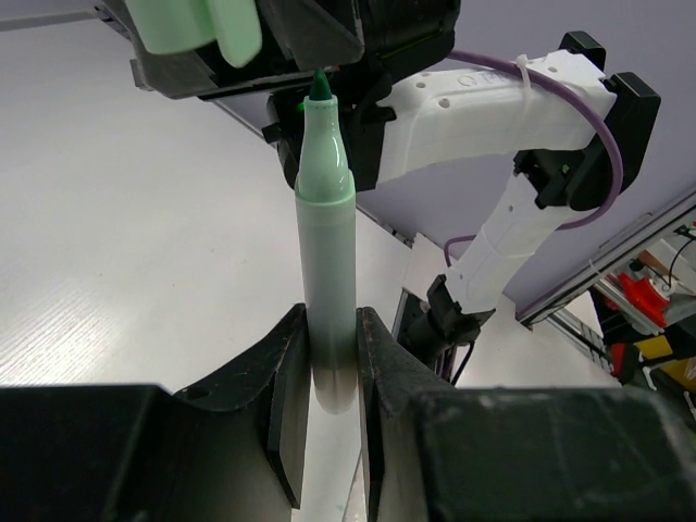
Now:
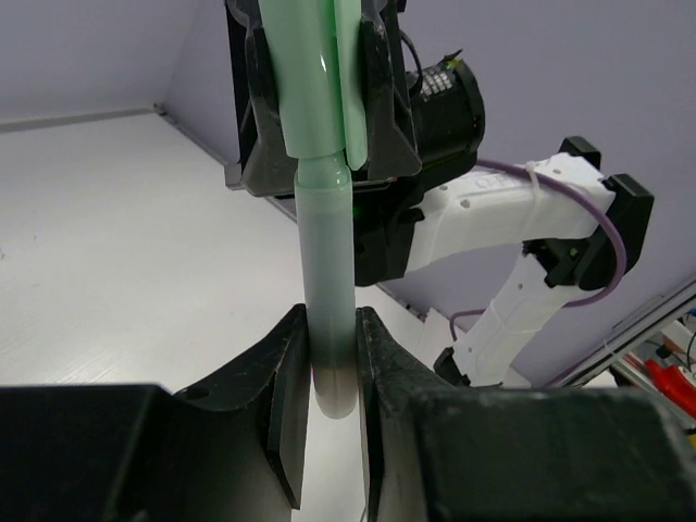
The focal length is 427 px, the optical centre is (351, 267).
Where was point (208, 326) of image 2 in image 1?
[188, 266]
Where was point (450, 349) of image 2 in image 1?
[443, 276]
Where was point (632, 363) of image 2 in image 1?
[608, 279]
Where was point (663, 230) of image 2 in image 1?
[661, 145]
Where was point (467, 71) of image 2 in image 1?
moved
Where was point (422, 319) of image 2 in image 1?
[409, 244]
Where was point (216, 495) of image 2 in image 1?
on the gripper
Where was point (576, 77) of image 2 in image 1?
out of view
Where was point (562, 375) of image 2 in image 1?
[546, 295]
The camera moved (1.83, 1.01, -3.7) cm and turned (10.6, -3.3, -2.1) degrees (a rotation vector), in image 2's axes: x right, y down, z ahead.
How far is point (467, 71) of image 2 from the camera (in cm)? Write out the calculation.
In image 1: it moved, so can't triangulate
Depth ~ 24.5 cm
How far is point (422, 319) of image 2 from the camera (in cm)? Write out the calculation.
In image 1: (409, 244)
Lens distortion: small
Without the rotation = (409, 244) rotated by (-10.6, 3.3, 2.1) degrees = (434, 326)
Parallax in x = 434 - 422 = 12 px
Pixels from centre = 434 - 351 = 83 px
Depth = (focal length * move right - pixels from centre * move ahead) / parallax = (427 * 1.83 - 83 * (-3.7)) / 12 = (781.41 - (-307.1)) / 12 = 1088.51 / 12 = 90.7 cm
